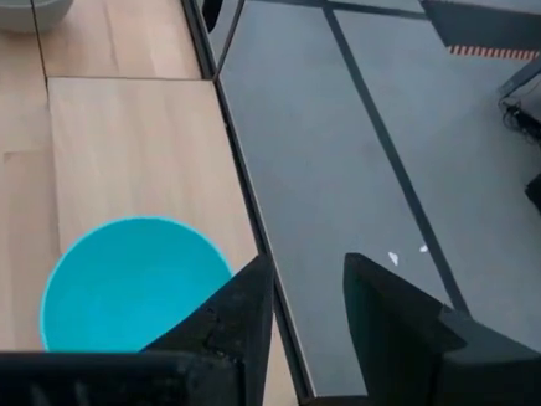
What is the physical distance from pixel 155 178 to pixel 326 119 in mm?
1500

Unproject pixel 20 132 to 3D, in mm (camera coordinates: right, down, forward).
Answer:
(-290, -82, 458)

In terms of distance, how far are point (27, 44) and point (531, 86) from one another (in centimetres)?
277.8

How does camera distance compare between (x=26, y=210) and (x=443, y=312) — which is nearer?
(x=443, y=312)

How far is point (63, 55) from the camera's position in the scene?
522mm

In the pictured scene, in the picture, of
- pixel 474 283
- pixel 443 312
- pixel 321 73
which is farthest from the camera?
pixel 321 73

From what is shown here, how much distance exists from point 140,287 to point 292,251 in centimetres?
114.8

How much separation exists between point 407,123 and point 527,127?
88.6cm

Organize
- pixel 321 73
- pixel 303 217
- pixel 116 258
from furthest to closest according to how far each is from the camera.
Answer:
pixel 321 73 → pixel 303 217 → pixel 116 258

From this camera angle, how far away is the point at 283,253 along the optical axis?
58.19 inches

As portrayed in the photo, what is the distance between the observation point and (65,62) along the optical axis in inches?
20.39

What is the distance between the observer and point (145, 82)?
496 mm

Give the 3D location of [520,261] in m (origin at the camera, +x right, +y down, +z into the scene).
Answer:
(1.164, 0.272, 1.865)

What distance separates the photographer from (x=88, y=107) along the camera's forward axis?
453 millimetres

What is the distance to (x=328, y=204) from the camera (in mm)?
1643

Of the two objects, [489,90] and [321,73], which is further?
[489,90]

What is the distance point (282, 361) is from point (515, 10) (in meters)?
3.558

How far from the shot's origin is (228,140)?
1.756 ft

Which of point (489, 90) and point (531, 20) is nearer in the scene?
point (489, 90)

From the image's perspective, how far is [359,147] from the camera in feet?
6.050

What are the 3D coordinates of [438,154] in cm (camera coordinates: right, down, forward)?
(84.0, -24.2, 200.6)

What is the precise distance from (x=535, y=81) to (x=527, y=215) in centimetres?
97.0

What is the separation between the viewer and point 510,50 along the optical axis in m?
2.719
